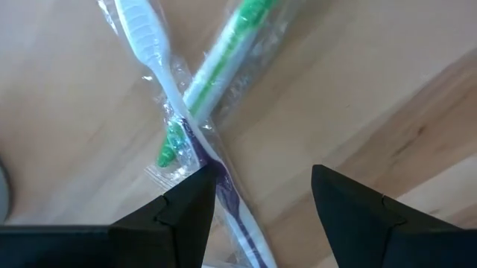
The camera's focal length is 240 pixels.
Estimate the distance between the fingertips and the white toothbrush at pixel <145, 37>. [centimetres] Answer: about 7.8 cm
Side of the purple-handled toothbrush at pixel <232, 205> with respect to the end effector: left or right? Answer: left
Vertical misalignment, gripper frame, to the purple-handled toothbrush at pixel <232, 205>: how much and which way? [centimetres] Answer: down: 2.5 cm
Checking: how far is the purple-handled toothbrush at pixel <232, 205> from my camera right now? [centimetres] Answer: about 13.2 cm
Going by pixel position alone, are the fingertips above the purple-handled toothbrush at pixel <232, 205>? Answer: yes
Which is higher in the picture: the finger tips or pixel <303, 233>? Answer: the finger tips
